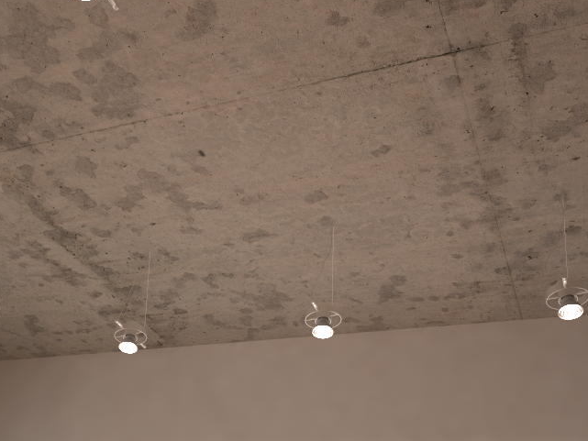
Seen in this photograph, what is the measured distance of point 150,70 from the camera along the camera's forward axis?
259 cm

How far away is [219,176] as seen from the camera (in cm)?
298

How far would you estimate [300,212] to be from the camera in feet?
10.2

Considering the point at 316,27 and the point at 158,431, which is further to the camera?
the point at 158,431

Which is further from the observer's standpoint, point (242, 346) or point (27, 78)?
point (242, 346)

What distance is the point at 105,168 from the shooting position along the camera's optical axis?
3009 mm

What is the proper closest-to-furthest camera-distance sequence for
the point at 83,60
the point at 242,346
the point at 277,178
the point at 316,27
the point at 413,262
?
the point at 316,27 < the point at 83,60 < the point at 277,178 < the point at 413,262 < the point at 242,346

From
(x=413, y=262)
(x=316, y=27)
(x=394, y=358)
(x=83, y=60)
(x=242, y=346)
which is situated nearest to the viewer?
(x=316, y=27)

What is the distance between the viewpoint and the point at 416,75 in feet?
8.23

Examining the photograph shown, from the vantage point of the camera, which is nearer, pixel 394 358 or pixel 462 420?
pixel 462 420

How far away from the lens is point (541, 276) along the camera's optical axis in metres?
3.30

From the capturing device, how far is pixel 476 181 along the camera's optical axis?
287 cm

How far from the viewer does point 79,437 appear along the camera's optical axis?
13.3 feet

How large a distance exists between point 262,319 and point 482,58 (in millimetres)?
1805

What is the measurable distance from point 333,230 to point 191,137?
682mm

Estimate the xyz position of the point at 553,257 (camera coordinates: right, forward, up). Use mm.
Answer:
(988, 3183, -146)

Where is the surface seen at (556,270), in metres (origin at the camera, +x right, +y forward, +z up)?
(1.02, 3.25, -0.20)

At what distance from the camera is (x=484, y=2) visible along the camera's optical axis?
2.28 m

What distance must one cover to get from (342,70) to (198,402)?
2.04 meters

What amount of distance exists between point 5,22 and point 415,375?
86.8 inches

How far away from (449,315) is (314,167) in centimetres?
114

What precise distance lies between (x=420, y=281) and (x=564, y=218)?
74cm

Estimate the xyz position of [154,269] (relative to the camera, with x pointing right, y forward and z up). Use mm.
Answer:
(-615, 3560, -211)
